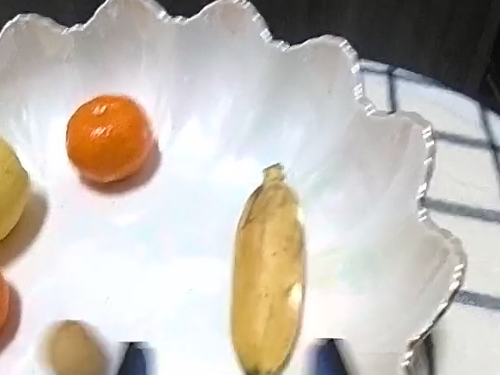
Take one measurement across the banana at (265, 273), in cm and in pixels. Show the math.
True span ≈ 3.1 cm
Edges: (231, 272), (305, 276)
Span in pixels = sqrt((305 - 231)^2 + (276 - 272)^2) = 74 px
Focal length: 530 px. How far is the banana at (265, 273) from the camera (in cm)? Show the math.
Depth = focal length * true span / span in pixels = 530 * 3.1 / 74 = 22.2 cm
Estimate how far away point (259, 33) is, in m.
0.262
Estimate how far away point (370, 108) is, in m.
0.229
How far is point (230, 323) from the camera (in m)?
0.216
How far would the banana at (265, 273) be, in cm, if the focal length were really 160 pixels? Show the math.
Depth = focal length * true span / span in pixels = 160 * 3.1 / 74 = 6.7 cm
